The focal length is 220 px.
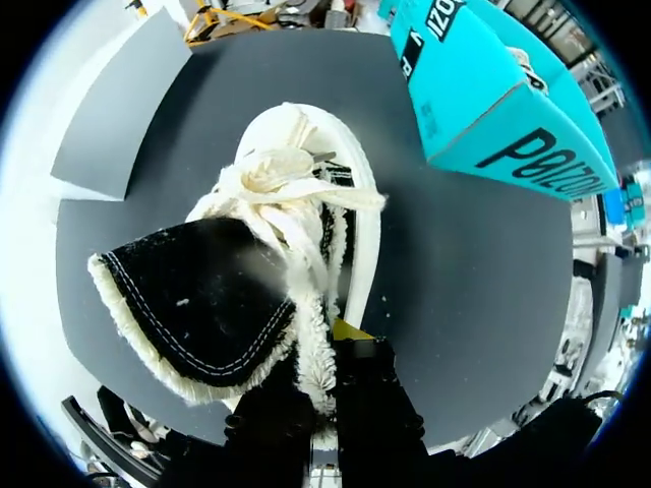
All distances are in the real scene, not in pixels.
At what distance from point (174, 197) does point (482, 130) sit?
314 millimetres

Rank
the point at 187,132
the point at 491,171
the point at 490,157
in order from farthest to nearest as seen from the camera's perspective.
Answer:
1. the point at 187,132
2. the point at 491,171
3. the point at 490,157

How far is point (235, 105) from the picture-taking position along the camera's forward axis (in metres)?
0.211

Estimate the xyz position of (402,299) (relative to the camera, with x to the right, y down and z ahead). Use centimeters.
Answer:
(7.4, 5.7, 19.7)

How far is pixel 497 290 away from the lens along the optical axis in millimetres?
199

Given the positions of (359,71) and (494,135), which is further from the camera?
(359,71)

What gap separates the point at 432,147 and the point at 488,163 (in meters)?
0.067

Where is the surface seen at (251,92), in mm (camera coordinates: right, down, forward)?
(-96, -191, 213)

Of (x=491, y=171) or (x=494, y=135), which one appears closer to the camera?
(x=494, y=135)

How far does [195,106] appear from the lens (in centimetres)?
21.0

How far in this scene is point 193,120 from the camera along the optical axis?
0.684 ft

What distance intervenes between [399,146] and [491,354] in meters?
0.291

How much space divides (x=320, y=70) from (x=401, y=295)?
29.0 centimetres

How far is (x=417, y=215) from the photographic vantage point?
20.4 centimetres

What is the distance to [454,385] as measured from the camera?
0.190 metres

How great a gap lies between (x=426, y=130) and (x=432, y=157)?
0.033 m

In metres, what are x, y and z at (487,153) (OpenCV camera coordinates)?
(0.153, -0.085, 0.149)

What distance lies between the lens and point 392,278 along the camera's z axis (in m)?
0.198

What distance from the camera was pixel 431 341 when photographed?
19.4 centimetres

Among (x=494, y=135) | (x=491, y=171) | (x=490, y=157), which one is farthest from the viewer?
(x=491, y=171)

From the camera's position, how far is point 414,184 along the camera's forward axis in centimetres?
20.6

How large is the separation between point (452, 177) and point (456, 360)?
0.215 metres

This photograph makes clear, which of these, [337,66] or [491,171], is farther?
[337,66]
